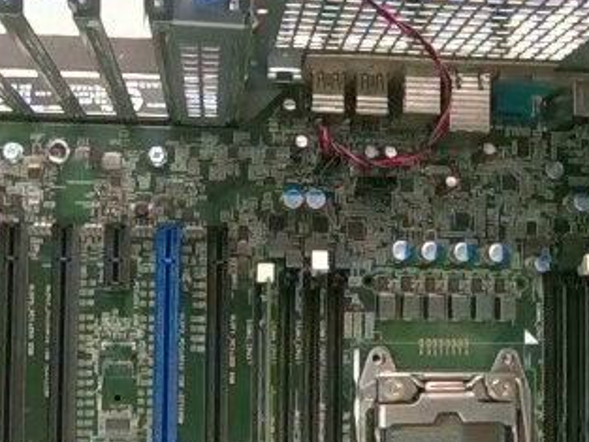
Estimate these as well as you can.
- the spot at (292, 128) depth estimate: 12.5 inches
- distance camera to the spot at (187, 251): 12.0 inches
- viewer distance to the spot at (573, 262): 12.1 inches
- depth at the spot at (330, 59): 11.4 inches
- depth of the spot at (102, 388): 11.6 inches
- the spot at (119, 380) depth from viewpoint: 11.7 inches
